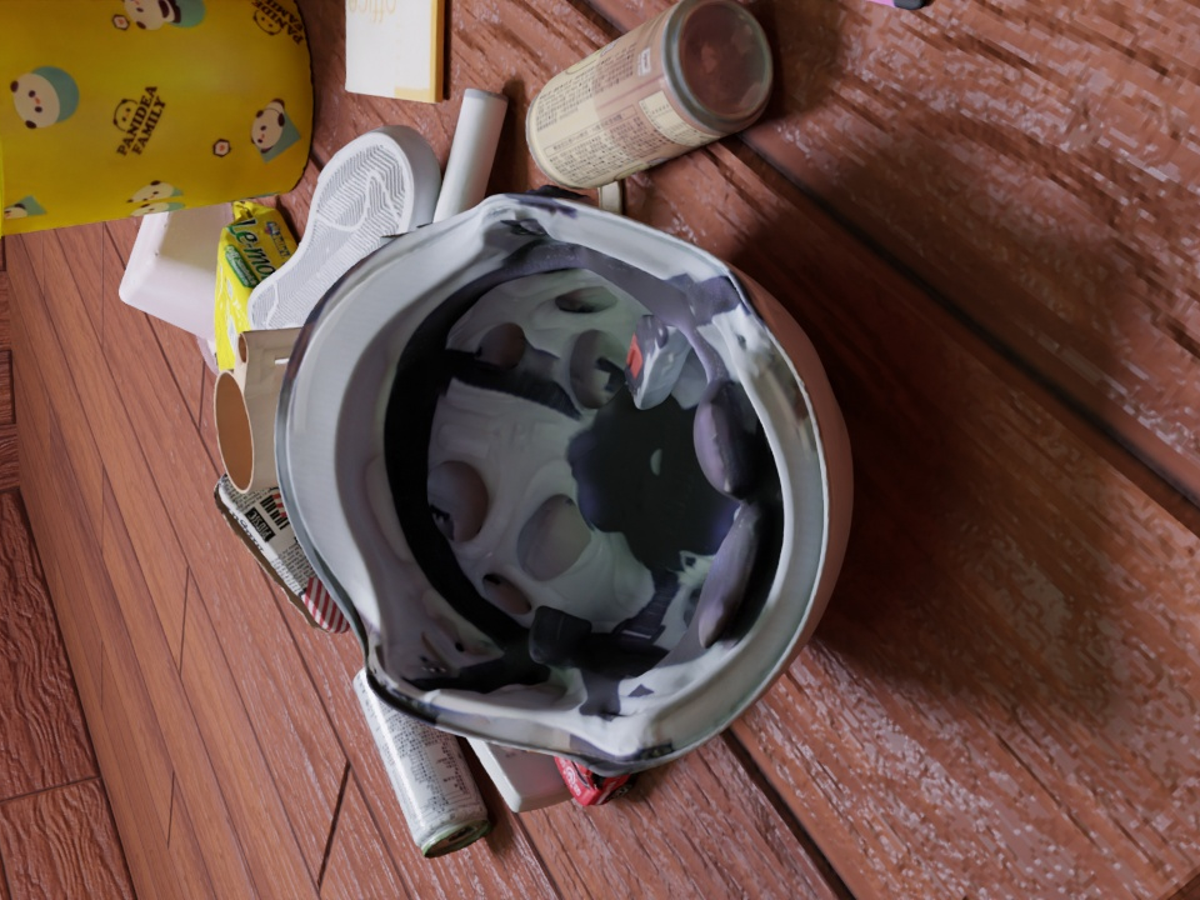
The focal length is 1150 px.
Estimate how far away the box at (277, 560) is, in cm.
91.9
